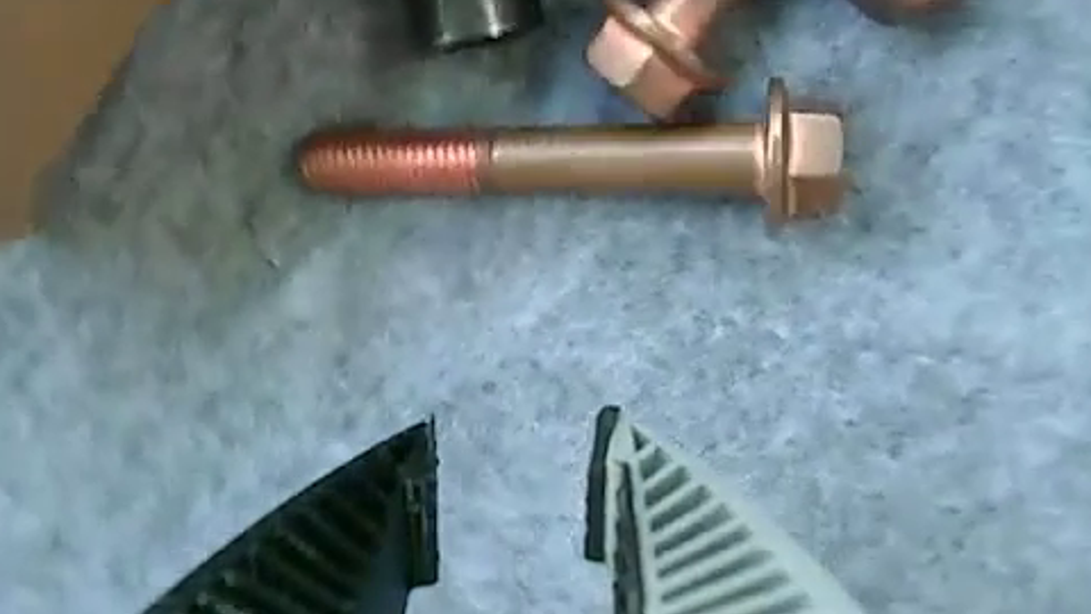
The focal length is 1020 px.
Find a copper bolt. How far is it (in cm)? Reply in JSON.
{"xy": [555, 158], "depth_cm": 14.9}
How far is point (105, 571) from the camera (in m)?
0.198
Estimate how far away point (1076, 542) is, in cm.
15.3
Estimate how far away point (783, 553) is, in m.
0.102
